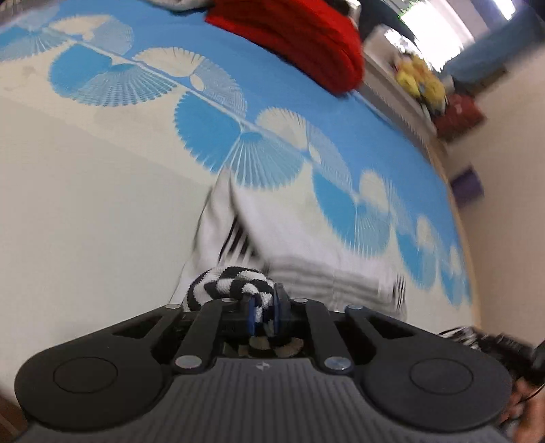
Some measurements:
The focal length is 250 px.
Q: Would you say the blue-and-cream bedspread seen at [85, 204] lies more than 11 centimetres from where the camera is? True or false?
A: True.
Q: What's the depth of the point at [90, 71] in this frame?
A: 29.6 centimetres.
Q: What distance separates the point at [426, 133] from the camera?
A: 123.7 centimetres.
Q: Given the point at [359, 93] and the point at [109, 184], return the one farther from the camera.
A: The point at [359, 93].
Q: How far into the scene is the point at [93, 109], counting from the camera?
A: 28.4 centimetres.
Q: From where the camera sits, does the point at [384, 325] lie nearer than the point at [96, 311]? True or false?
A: True.
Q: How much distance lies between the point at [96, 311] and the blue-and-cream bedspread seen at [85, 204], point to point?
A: 12.5 centimetres.
